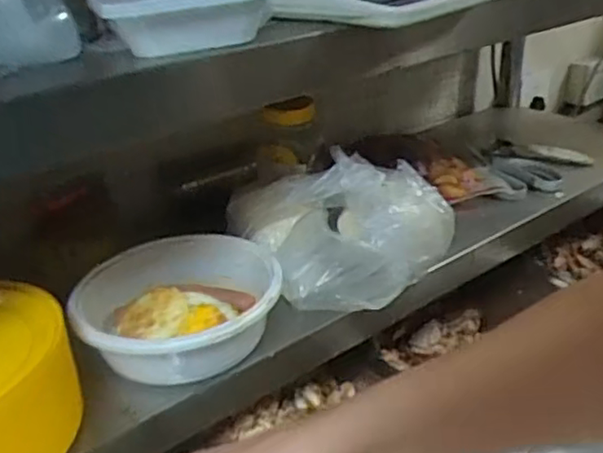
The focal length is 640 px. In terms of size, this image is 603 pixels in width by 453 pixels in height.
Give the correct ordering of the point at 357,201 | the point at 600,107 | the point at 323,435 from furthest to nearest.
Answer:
the point at 600,107
the point at 357,201
the point at 323,435

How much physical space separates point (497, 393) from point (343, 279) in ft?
0.821

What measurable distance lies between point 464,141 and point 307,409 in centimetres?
48.1

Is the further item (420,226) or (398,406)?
(420,226)

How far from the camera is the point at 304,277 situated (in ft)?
1.847

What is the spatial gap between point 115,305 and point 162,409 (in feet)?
0.425

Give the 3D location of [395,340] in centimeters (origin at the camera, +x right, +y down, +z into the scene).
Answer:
(11.7, 14.3, 80.3)

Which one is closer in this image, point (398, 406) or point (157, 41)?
point (398, 406)

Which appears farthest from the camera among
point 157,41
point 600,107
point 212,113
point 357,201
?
point 600,107

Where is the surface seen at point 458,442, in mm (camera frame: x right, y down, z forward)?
(76, 105, 314)

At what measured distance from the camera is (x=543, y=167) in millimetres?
840

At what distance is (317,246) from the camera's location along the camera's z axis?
557 mm

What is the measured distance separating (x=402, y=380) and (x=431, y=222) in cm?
30.3

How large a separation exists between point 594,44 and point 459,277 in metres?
0.810

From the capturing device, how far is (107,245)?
0.621 metres

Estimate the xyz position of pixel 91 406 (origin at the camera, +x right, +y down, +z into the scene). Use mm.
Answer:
(-154, 131, 471)

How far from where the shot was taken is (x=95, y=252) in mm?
617

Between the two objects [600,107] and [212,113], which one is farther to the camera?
[600,107]

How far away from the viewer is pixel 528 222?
0.736 m

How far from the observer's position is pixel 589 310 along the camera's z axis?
30.7 centimetres

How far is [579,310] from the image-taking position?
308 millimetres

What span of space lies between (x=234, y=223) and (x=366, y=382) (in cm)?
21.1

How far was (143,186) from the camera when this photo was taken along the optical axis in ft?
2.332
